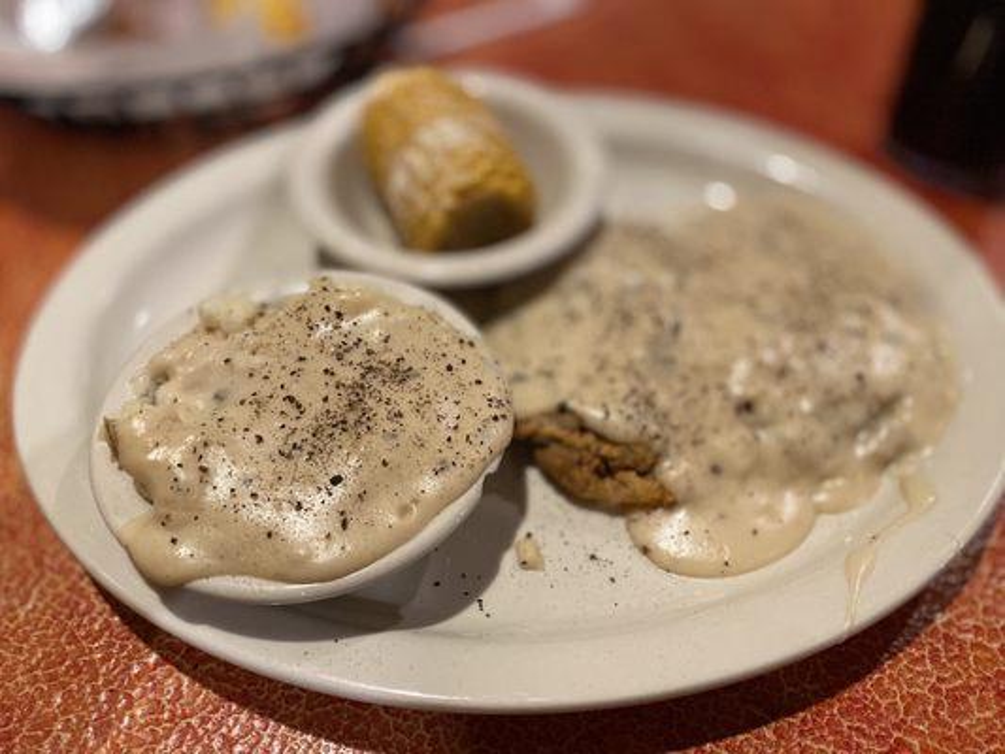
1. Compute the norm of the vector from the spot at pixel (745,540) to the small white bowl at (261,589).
14.9cm
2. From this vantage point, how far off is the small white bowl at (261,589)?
39.5cm
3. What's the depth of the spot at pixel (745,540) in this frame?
44.3cm
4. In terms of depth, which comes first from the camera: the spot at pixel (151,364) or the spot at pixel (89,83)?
The spot at pixel (151,364)
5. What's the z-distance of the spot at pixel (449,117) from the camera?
51.1cm
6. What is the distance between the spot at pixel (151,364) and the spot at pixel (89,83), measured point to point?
19.7cm
